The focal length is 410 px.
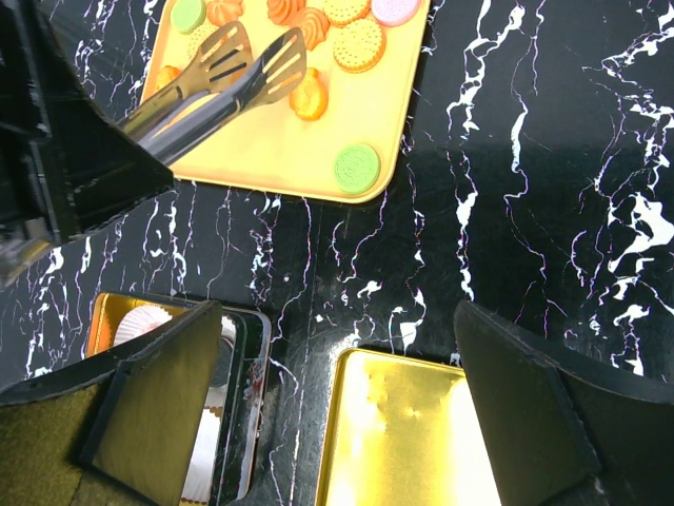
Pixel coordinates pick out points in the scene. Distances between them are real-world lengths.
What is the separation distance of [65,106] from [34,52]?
26 mm

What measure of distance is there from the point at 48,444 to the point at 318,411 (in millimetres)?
315

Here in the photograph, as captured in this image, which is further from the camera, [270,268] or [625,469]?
[270,268]

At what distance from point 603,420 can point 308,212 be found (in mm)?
333

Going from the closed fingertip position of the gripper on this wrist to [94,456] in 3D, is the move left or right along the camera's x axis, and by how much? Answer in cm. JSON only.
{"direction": "left", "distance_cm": 4.3}

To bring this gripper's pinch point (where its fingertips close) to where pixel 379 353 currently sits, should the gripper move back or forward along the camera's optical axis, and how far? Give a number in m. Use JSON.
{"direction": "forward", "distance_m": 0.189}

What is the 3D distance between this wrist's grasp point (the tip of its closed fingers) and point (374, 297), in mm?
205

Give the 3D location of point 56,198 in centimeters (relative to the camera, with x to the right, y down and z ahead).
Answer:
(-12.3, -2.5, 17.6)

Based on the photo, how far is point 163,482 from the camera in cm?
10.2

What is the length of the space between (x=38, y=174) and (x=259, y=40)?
0.319 metres

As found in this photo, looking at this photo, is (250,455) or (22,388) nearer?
(22,388)

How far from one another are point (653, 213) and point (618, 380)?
0.890 ft

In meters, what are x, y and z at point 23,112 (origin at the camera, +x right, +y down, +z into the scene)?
(-0.129, -0.059, 0.165)

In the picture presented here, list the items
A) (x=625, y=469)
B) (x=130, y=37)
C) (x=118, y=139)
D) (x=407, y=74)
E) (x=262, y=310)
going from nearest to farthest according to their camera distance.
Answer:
(x=625, y=469) < (x=118, y=139) < (x=407, y=74) < (x=262, y=310) < (x=130, y=37)

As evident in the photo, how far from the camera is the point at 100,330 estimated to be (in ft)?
1.319

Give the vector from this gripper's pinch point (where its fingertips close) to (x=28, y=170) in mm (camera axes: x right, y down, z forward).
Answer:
(-130, -56, 23)

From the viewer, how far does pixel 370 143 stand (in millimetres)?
366

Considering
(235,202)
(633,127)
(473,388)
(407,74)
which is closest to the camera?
(473,388)

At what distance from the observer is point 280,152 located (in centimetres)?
39.9

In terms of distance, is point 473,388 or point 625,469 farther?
point 473,388

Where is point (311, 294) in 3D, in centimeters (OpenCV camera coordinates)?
(-2.7, 3.3, 37.3)

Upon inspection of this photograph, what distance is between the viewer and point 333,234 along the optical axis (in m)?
0.372

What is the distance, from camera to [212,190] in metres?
0.427

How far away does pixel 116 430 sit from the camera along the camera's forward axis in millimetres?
81

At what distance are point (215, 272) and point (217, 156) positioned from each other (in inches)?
4.73

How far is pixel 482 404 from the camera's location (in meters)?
0.123

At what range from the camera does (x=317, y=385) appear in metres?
0.361
